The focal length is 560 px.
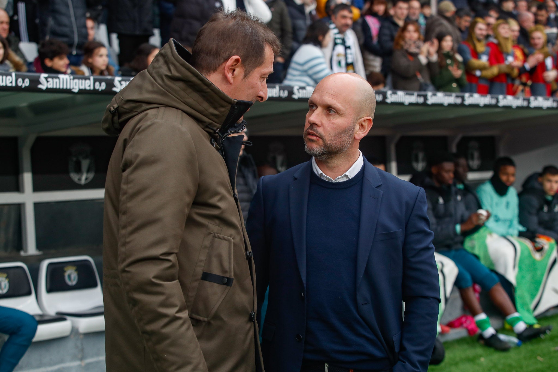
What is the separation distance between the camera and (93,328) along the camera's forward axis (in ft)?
13.4

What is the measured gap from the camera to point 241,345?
165 centimetres

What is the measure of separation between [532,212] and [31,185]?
5.64m

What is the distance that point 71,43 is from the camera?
533 cm

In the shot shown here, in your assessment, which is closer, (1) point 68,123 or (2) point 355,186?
(2) point 355,186

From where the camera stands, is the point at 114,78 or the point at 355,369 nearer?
the point at 355,369

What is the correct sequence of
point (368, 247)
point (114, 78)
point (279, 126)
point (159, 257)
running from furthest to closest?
point (279, 126) → point (114, 78) → point (368, 247) → point (159, 257)

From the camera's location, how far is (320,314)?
197cm

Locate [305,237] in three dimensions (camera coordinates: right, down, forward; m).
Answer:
(0.09, 0.18, 2.01)

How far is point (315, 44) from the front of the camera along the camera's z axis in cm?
574

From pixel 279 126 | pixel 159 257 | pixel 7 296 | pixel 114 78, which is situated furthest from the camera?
pixel 279 126

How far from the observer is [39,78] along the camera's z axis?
11.2ft

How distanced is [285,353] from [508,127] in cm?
768

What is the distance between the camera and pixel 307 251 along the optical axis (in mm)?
2000

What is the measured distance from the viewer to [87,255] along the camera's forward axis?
17.4 feet

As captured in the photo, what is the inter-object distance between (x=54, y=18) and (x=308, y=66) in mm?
2407

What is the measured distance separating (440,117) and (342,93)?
5.05 metres

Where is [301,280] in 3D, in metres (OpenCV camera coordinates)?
(0.08, 0.33, 1.98)

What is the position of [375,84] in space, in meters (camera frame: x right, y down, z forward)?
(1.12, -1.17, 6.50)

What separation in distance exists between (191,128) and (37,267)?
3756mm

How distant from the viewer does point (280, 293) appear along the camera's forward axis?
80.4 inches

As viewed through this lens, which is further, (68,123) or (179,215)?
(68,123)

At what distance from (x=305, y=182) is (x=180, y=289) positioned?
0.79m
